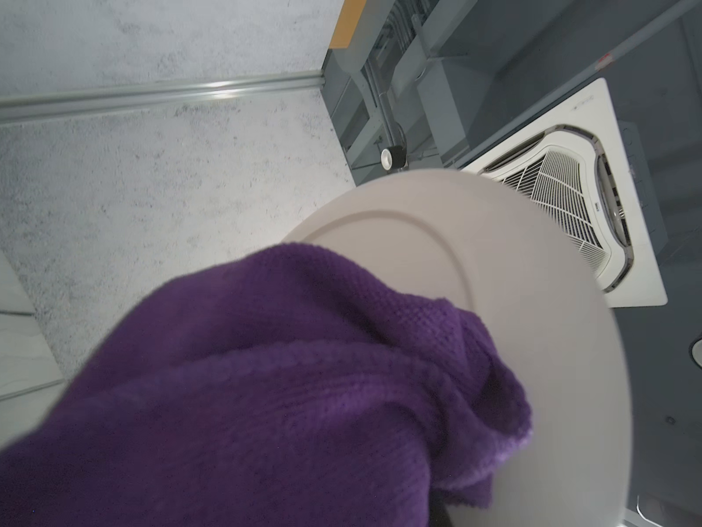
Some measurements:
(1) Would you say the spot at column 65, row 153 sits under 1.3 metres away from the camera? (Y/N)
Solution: Y
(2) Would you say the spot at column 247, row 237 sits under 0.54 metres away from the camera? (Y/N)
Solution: N
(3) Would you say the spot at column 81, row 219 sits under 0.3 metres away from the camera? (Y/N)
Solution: N
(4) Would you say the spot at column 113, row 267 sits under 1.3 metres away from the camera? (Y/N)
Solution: Y
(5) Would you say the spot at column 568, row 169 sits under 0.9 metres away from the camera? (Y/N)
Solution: N
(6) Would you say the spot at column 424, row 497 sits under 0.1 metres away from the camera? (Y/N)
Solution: Y
